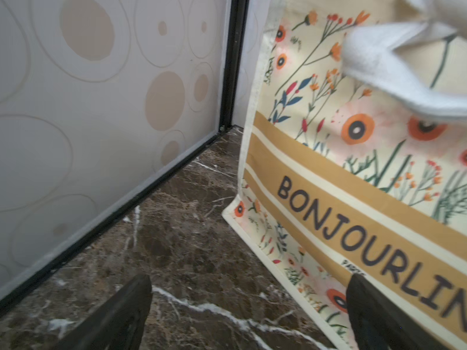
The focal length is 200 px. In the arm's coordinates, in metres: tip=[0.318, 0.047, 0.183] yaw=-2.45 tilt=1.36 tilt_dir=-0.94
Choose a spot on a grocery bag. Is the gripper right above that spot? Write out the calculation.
Grocery bag: pixel (386, 179)
Going straight down, the gripper lands: below the image
Error right in the image ~ 0.131 m
Error up in the image ~ 0.095 m
Image right, in the arm's axes = (cos(yaw), sin(yaw)) = (cos(-2.45), sin(-2.45)) = (-0.770, -0.638)
Image up, in the arm's axes = (-sin(yaw), cos(yaw)) = (0.638, -0.770)
Move = error right * image right + error up * image up = 0.131 * (-0.770, -0.638) + 0.095 * (0.638, -0.770) = (-0.040, -0.157) m
Target = tip + move = (0.318, 0.047) + (-0.040, -0.157) = (0.278, -0.110) m
Length of the move = sqrt((-0.040)**2 + (-0.157)**2) = 0.162 m
Lined up (within 0.02 m)? 0.162 >= 0.02, so no
